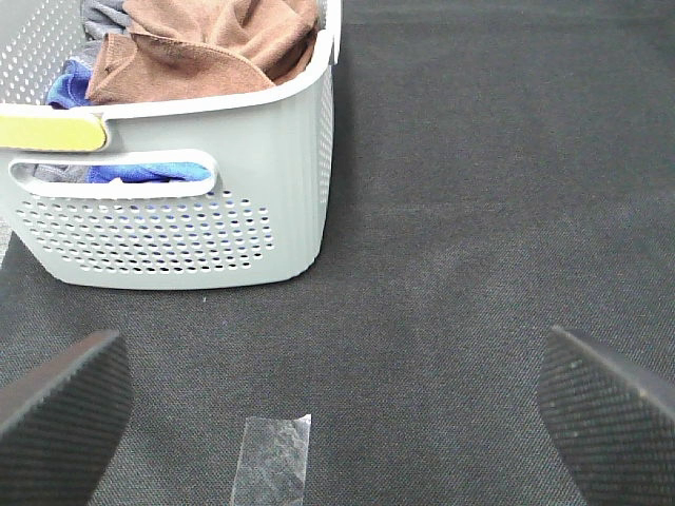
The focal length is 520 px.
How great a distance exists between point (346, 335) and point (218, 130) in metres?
0.186

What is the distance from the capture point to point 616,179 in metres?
0.492

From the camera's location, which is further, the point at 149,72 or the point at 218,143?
the point at 149,72

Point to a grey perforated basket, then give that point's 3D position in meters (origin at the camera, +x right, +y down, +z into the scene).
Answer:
(191, 221), at (-0.096, -0.005, 0.348)

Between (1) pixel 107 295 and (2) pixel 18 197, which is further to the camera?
(1) pixel 107 295

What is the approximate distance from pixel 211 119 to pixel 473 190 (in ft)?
0.941

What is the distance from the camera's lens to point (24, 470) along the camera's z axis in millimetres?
82

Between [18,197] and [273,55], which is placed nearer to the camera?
[18,197]

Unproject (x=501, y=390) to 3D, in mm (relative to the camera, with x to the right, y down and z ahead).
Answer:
(115, 111, 362)

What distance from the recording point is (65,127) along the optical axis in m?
0.271

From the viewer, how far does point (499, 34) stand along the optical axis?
66.5 cm

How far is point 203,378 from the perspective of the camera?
373 mm

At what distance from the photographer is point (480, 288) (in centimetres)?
41.7

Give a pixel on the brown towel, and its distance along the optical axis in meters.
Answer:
(206, 47), 0.436 meters

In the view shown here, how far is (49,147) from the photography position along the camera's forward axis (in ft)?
0.922

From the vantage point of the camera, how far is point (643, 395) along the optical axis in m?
0.088

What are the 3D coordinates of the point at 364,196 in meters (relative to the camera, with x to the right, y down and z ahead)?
(0.027, -0.031, 0.487)

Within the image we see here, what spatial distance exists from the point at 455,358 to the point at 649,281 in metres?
0.175

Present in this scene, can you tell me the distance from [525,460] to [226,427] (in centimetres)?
19.5
